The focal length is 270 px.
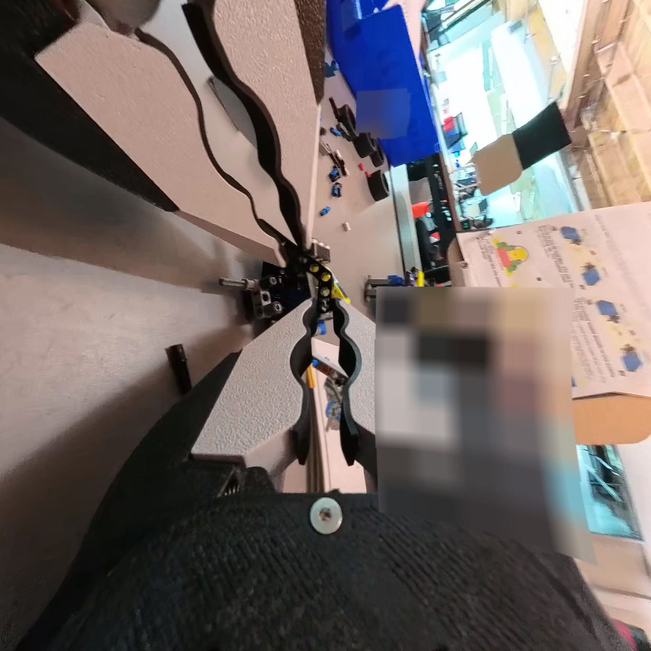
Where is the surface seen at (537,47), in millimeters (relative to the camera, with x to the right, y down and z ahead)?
(3567, -4681, 4601)

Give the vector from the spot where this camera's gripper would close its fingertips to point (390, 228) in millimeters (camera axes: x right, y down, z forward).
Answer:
(120, -165, 351)

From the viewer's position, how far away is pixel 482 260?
0.443 metres

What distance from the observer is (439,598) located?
0.041 m

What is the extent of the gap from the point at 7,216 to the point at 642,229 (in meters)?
0.718

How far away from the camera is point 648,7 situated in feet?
11.409

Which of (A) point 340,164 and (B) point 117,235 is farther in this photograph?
(A) point 340,164

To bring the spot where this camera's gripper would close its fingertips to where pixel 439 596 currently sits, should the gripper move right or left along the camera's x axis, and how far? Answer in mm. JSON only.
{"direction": "right", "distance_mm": 17}

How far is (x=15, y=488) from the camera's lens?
8.1 centimetres

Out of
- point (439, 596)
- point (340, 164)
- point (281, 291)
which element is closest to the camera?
point (439, 596)

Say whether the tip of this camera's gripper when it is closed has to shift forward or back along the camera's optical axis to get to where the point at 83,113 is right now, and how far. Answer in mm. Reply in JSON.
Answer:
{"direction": "back", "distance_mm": 87}

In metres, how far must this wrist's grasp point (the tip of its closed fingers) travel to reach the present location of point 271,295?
0.038

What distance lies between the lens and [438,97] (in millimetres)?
4529

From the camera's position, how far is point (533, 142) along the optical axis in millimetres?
1577

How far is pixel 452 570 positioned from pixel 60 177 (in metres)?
0.166

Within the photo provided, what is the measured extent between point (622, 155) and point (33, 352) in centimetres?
751.0

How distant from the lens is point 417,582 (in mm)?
42

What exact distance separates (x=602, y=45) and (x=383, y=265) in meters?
7.346

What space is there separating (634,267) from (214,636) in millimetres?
640

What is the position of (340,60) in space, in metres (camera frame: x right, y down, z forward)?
(0.023, -0.398, 0.410)

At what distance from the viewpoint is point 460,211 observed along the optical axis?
216.7 centimetres

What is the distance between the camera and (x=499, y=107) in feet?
15.773

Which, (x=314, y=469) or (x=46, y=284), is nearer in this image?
(x=46, y=284)

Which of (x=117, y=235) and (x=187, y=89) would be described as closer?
(x=187, y=89)

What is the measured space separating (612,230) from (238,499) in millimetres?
645

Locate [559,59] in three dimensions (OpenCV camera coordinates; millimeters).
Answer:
(3931, -4465, 4579)

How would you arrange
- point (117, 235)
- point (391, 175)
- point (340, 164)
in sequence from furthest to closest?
point (391, 175) → point (340, 164) → point (117, 235)
